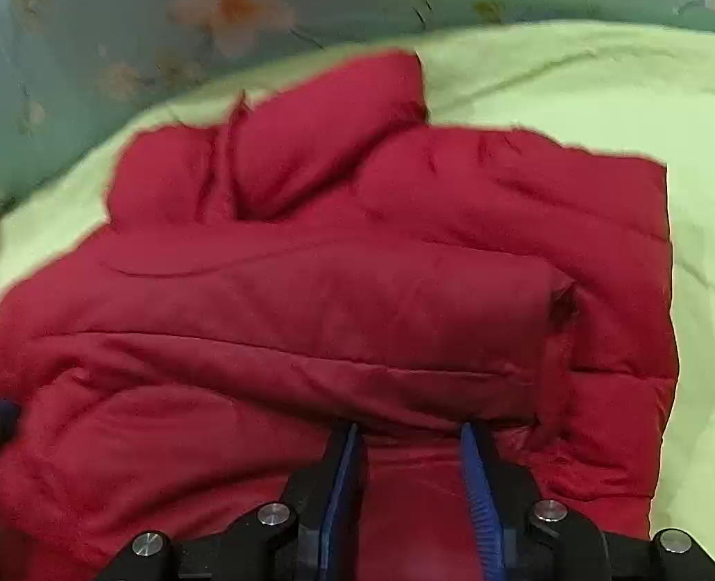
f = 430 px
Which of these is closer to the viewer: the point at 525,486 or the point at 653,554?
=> The point at 653,554.
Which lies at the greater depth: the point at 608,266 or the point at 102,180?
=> The point at 102,180.
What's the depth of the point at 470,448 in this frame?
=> 9.8cm.
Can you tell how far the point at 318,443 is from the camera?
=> 11.7cm.
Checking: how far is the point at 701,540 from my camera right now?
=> 9.2cm.
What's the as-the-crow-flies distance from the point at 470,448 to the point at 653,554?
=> 5.2cm.
